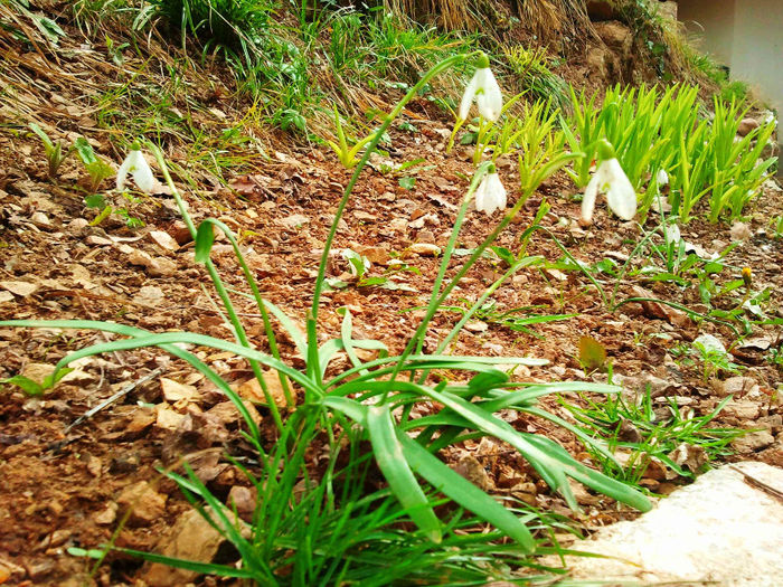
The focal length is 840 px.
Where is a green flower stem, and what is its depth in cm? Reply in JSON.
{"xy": [348, 191], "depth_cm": 37.5}
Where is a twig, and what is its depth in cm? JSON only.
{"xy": [114, 397], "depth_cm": 42.6}
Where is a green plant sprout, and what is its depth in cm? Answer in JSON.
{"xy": [343, 145], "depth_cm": 78.7}
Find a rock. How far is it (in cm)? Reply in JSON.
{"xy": [186, 548], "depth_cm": 33.8}
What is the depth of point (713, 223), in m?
0.92
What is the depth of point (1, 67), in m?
0.71
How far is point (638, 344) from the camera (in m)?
0.60
